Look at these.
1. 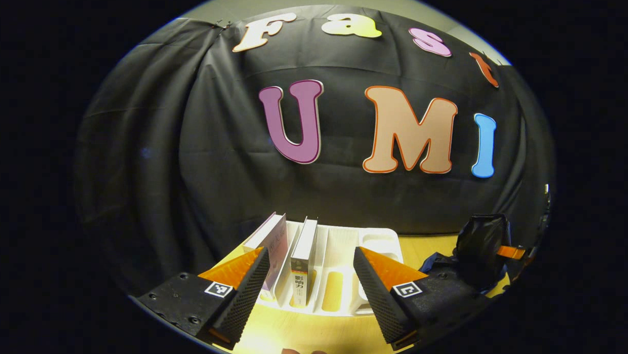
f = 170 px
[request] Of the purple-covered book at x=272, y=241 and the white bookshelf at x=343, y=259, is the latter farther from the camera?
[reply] Yes
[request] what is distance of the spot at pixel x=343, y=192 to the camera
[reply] 21.1 in
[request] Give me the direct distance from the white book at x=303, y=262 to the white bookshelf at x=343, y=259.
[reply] 10.1 in
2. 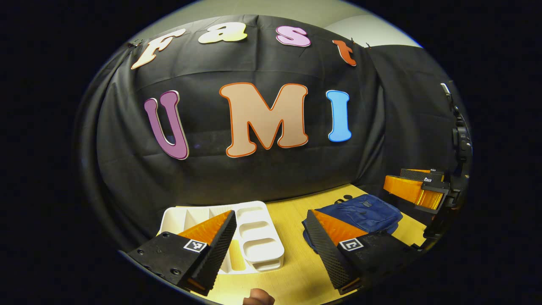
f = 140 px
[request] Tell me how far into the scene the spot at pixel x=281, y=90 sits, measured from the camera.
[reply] 15.3 in
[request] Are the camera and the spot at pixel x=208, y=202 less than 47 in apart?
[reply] Yes
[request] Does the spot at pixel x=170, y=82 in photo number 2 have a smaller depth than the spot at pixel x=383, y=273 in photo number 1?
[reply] No
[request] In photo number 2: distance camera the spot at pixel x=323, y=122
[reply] 17.8 in
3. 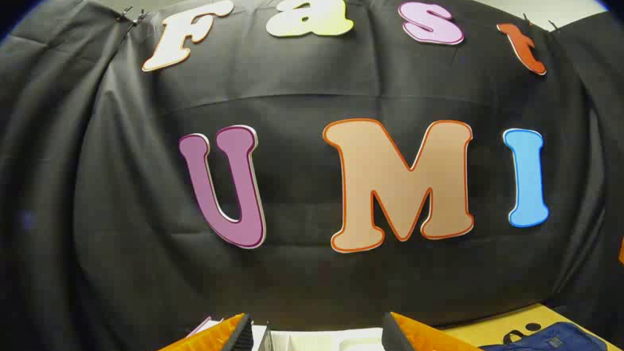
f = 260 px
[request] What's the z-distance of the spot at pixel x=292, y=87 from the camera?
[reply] 21.9 in
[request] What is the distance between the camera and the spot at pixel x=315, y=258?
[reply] 21.2 in
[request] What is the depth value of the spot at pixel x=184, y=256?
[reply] 22.1 in
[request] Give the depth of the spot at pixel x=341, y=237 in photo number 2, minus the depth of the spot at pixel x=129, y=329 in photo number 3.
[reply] -15.8 in
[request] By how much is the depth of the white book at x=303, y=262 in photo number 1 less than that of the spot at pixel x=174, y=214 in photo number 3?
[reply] 13.5 in
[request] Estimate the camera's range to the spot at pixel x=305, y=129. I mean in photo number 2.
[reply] 17.8 in
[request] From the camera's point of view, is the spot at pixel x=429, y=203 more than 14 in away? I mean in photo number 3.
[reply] Yes
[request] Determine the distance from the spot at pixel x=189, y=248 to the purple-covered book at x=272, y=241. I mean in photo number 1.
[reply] 23.6 in
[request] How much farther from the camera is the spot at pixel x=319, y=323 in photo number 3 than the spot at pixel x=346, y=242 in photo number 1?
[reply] 4.3 in
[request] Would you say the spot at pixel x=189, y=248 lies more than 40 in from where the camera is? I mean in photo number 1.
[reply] No
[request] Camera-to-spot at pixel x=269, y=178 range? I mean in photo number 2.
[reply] 19.7 in
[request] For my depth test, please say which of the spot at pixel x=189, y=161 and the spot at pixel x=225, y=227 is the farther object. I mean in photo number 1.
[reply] The spot at pixel x=225, y=227
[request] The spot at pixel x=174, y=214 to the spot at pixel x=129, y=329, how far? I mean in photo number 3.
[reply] 17.3 in
